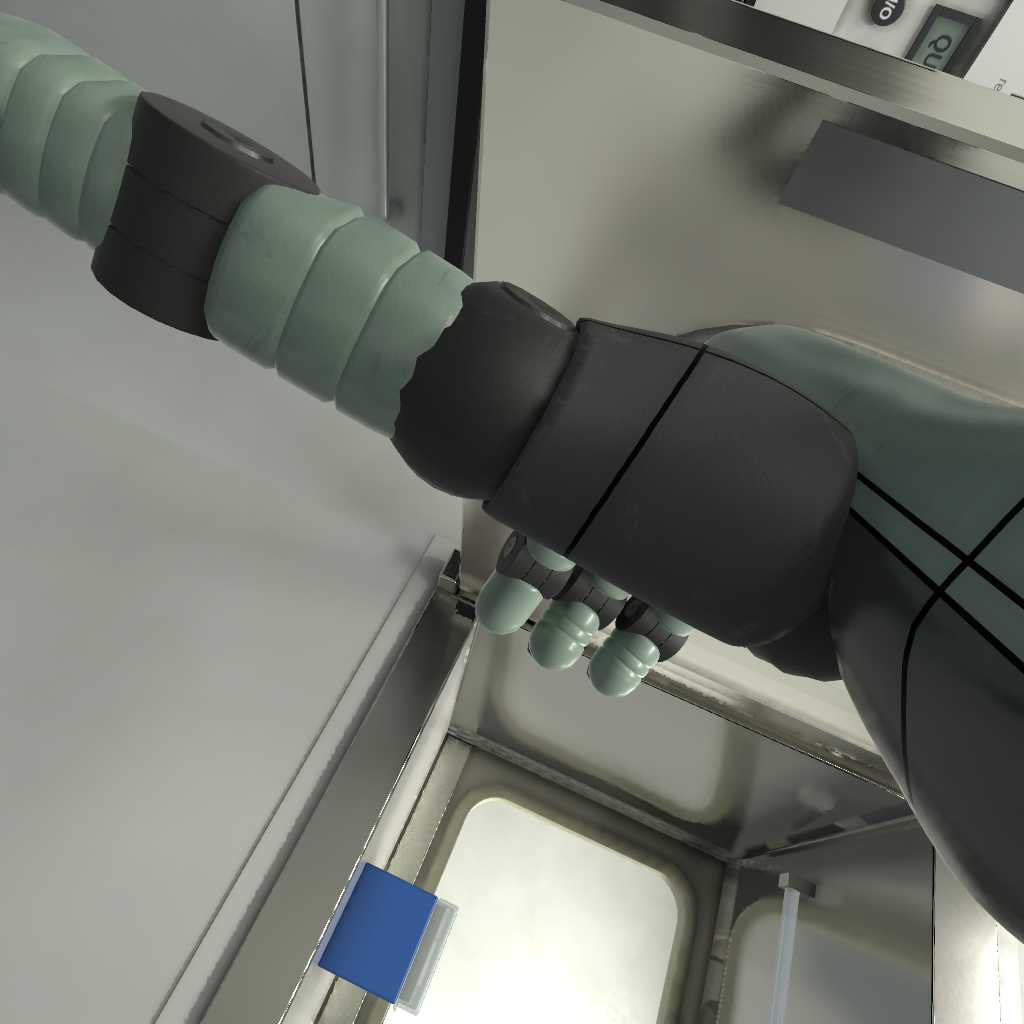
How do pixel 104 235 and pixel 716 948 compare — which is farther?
pixel 716 948

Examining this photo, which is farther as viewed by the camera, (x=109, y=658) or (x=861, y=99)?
(x=109, y=658)

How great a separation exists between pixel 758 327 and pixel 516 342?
0.270 ft

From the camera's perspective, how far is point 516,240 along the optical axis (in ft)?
0.826

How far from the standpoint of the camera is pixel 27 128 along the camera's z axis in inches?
2.88

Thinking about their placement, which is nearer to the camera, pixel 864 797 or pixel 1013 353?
pixel 1013 353

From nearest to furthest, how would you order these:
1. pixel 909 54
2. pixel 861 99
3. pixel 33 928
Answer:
pixel 861 99, pixel 33 928, pixel 909 54

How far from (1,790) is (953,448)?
2.294 ft

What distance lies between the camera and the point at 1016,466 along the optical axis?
0.222 ft

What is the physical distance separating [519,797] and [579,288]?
0.934 metres

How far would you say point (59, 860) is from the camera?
517 mm

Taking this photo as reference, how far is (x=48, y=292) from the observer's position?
0.840m

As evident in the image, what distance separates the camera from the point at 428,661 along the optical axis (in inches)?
25.18

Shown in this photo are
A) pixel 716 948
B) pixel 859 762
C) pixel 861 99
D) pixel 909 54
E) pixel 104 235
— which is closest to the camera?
pixel 104 235

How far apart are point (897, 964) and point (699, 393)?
2.471 ft

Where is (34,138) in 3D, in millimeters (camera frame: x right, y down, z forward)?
(-54, -42, 73)

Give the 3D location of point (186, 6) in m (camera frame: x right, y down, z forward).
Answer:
(-0.349, -0.542, 0.701)

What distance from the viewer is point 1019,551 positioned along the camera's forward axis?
63mm

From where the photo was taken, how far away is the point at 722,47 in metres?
0.171

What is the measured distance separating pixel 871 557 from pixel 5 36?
113mm

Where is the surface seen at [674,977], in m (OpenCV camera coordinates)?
(0.231, 0.661, 0.928)

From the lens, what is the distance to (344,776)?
22.49 inches

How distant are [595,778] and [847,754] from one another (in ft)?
1.380
